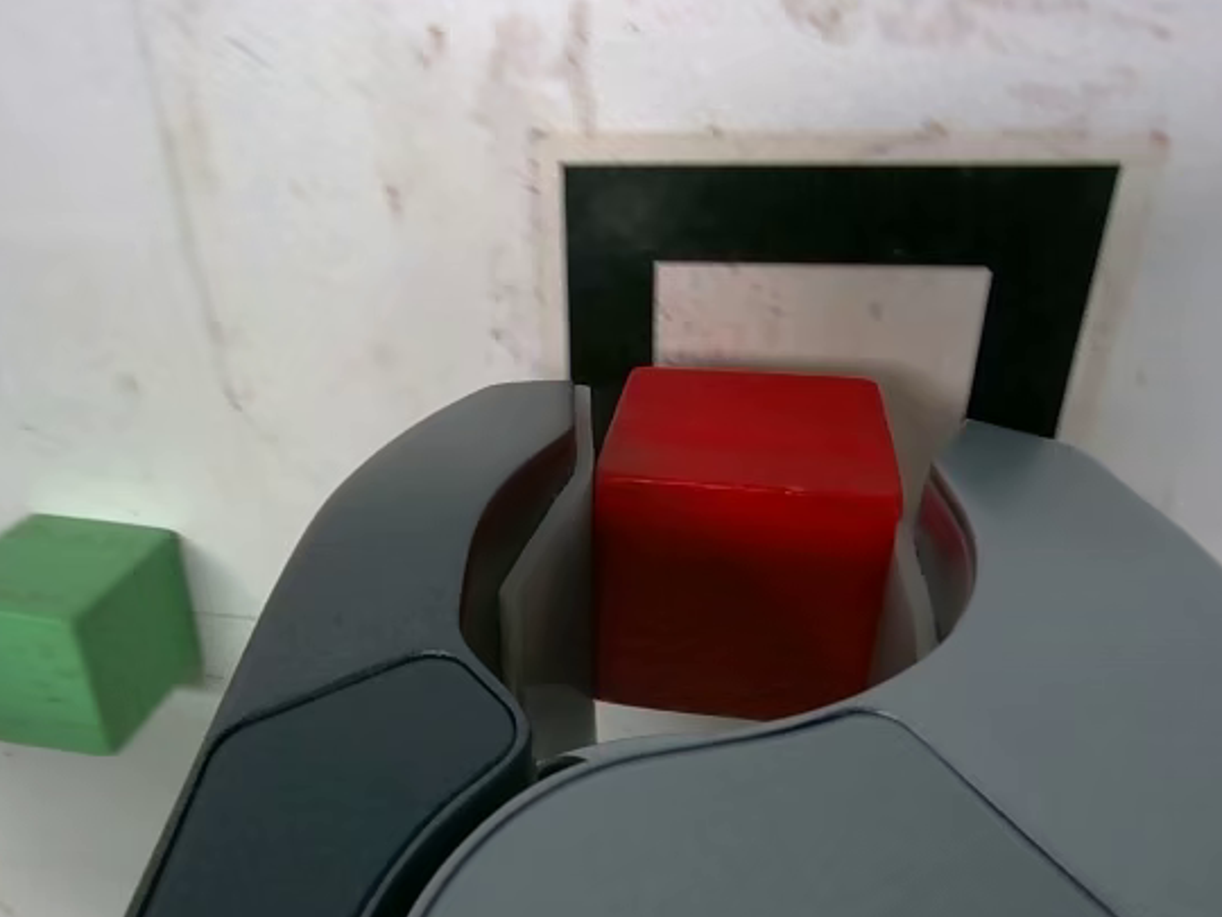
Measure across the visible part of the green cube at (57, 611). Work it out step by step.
Actual span ≈ 5.6 cm
Endpoints: (57, 517), (57, 748)
Span in pixels = 748 - 517 = 231 px
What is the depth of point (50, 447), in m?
0.21
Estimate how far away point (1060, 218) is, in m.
0.15
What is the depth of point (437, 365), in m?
0.18
